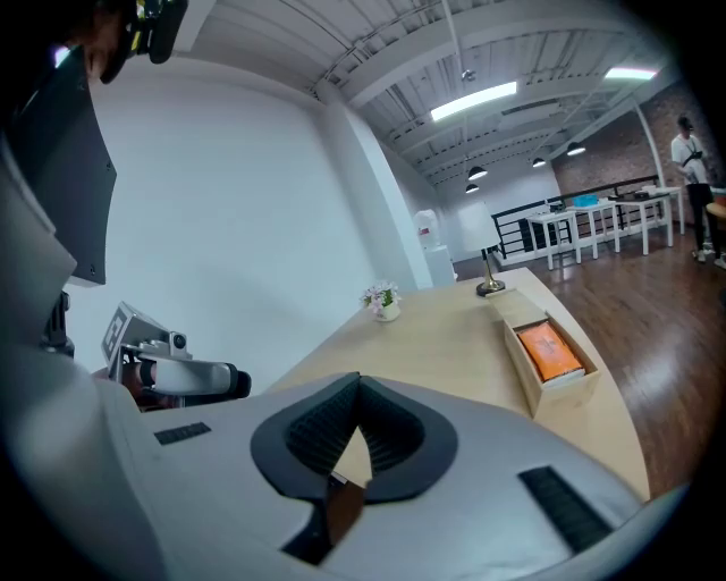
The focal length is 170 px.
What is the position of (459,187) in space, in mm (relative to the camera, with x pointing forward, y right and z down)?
(4295, 3094, -3005)

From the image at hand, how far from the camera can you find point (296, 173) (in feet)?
3.085

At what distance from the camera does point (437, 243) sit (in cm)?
185.9

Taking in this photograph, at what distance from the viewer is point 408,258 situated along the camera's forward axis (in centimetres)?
138.2

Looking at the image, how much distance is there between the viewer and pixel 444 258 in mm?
1810

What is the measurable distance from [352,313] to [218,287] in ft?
2.479

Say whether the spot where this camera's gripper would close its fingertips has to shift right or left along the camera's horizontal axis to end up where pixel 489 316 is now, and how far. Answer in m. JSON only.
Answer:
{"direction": "right", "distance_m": 0.470}

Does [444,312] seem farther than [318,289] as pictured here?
No

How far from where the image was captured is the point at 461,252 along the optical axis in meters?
4.674

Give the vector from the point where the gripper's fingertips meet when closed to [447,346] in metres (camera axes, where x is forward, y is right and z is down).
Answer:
(0.370, 0.284, 0.130)

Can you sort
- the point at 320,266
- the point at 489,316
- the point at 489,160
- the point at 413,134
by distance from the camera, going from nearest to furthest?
the point at 489,316 < the point at 320,266 < the point at 413,134 < the point at 489,160

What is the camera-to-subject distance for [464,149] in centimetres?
328.5

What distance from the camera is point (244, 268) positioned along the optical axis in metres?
0.638

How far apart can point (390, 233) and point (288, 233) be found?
0.839 meters

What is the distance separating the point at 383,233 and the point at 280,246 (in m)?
0.884

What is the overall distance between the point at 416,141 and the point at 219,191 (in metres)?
3.499

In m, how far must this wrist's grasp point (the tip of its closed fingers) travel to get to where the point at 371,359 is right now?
0.515

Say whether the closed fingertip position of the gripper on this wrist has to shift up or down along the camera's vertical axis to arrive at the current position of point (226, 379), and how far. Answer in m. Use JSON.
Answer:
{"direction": "down", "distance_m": 0.019}

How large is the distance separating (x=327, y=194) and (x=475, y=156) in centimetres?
545.3

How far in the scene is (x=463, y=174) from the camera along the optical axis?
13.389ft

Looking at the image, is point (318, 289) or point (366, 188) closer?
point (318, 289)

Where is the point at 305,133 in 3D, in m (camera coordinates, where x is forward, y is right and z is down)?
(1.063, -0.413, -1.230)

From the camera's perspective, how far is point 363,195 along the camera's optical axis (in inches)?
53.16

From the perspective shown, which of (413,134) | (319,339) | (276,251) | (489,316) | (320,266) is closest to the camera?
(489,316)

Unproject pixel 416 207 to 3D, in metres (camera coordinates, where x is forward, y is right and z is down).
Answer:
(3.311, 1.250, -1.690)

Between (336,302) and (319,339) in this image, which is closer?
(319,339)

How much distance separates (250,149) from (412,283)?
1.473 m
